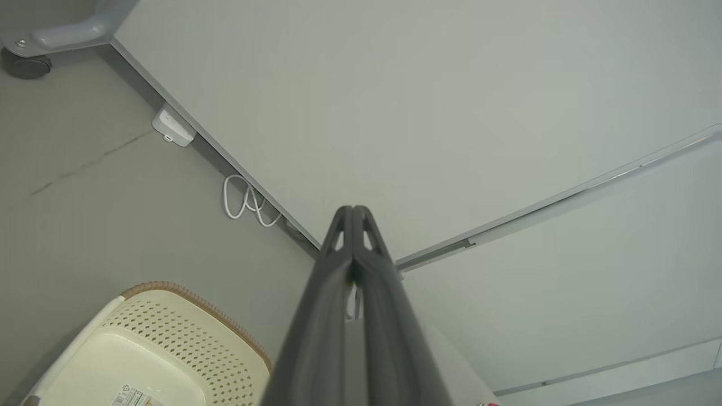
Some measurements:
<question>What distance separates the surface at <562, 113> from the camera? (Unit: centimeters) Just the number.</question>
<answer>63.7</answer>
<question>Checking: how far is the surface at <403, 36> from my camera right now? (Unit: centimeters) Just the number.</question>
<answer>56.3</answer>
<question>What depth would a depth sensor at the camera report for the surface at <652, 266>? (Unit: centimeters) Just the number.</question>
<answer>88.9</answer>
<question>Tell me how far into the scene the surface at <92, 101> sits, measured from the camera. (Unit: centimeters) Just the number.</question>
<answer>54.8</answer>
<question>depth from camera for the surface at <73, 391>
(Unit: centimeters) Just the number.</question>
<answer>33.6</answer>
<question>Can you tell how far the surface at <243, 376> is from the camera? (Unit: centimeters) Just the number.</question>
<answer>45.8</answer>
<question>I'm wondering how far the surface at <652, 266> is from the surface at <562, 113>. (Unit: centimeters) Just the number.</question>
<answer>72.8</answer>
